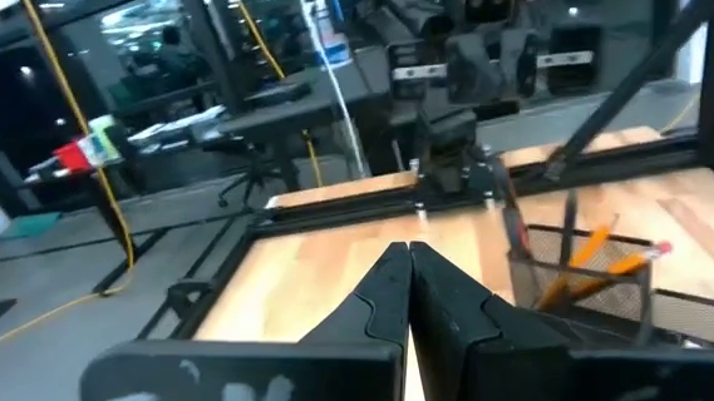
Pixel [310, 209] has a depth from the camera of 77 cm.
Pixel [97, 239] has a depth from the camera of 348 cm.
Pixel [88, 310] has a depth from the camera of 245 cm.
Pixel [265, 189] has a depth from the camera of 345 cm.
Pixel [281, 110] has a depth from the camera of 102 cm.
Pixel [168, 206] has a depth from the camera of 374 cm.
